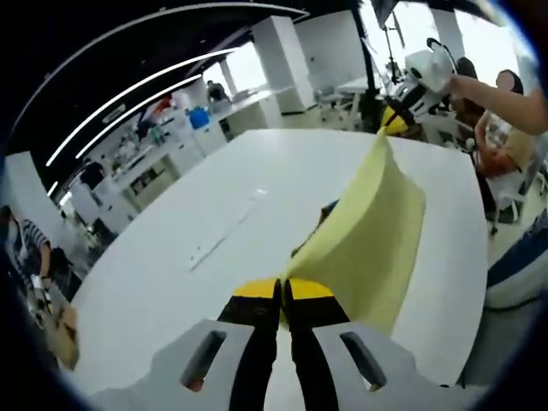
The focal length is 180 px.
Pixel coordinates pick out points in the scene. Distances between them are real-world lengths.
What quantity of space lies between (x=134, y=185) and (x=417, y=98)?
16.189ft

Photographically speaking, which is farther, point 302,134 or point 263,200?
point 302,134

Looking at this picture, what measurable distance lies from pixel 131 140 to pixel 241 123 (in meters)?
3.737

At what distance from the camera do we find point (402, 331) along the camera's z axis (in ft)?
0.541

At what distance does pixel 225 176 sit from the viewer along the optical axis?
66.8cm

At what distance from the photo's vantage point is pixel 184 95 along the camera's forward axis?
436.5cm

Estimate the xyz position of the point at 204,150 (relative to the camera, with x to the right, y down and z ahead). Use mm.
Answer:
(-996, -676, 2125)

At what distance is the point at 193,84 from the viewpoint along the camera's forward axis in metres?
4.430

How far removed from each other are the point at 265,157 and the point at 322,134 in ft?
0.831

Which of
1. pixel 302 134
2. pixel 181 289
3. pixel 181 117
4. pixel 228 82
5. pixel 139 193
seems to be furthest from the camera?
pixel 228 82

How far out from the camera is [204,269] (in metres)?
0.366

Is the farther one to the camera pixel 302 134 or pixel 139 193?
pixel 139 193

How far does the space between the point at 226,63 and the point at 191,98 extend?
152.4cm

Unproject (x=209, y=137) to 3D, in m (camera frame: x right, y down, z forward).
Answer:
(-0.938, -0.849, 2.125)

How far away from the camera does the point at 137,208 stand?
184.2cm

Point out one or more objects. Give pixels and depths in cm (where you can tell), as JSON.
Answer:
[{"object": "white table", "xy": [163, 265], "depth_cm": 40.5}, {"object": "pale yellow garment", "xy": [368, 231]}]

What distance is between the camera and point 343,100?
2.286 meters

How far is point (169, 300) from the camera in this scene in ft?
1.045
